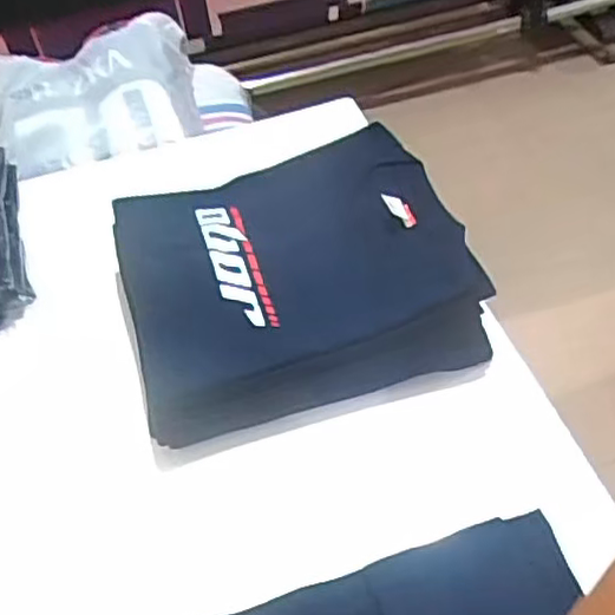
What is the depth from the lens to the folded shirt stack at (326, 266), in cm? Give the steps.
Edge pixels: (131, 326), (466, 232)
Real size parallel to the image plane ≈ 36.3 cm
Apparent size = sqrt((466 - 131)^2 + (326 - 232)^2) = 348 px
Focal length ≈ 740 px
Distance from the camera = focal length * real size / apparent size = 740 * 36.3 / 348 = 77.2 cm
